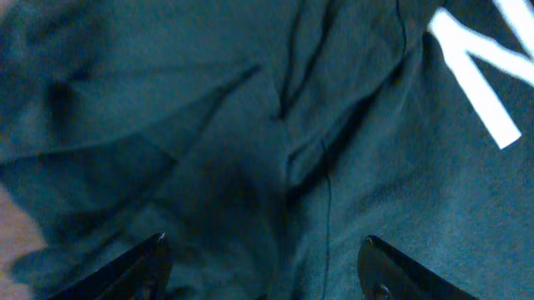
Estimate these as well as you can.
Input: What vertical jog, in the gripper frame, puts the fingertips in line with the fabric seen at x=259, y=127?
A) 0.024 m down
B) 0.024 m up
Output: B
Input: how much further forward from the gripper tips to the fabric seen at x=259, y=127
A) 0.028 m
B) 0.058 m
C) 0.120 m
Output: B
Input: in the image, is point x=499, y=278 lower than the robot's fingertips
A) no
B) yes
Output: B
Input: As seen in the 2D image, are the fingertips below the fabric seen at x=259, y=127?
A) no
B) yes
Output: B
